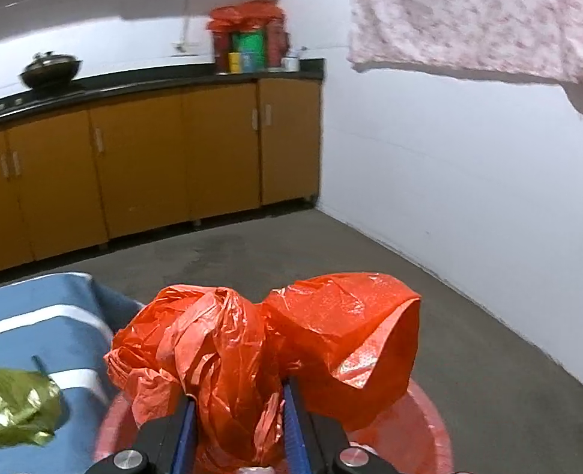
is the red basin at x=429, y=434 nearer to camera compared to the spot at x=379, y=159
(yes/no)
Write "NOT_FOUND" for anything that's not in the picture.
yes
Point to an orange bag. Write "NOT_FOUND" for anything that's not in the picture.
x=267, y=350
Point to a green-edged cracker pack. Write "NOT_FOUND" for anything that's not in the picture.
NOT_FOUND
